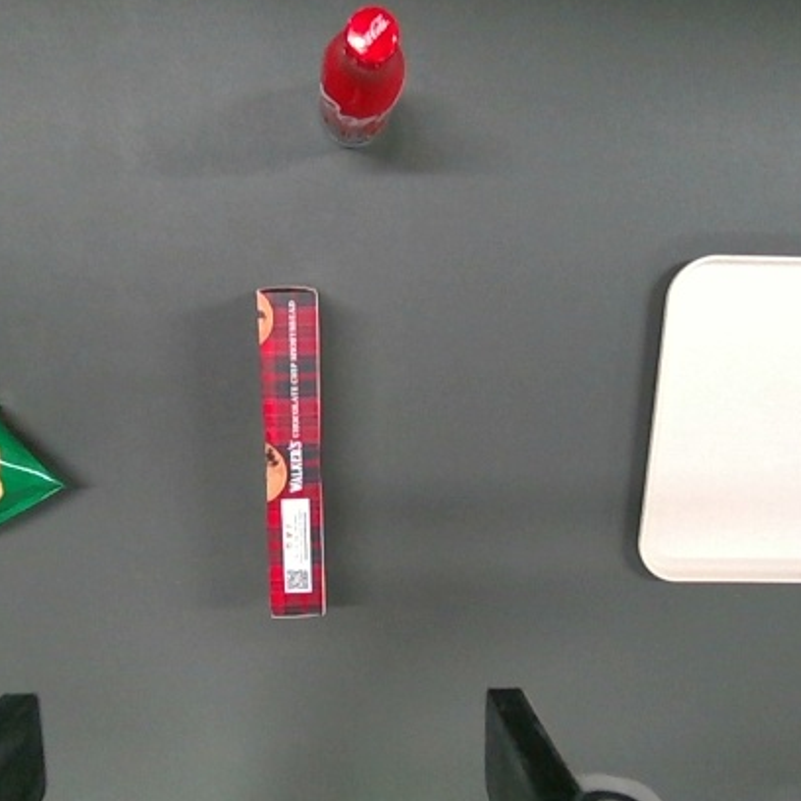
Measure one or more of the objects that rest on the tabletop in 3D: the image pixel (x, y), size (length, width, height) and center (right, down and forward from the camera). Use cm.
1. red bottle: [364, 63], [5.0, 4.6, 14.2], [-2.7, -19.1, 48.2] cm

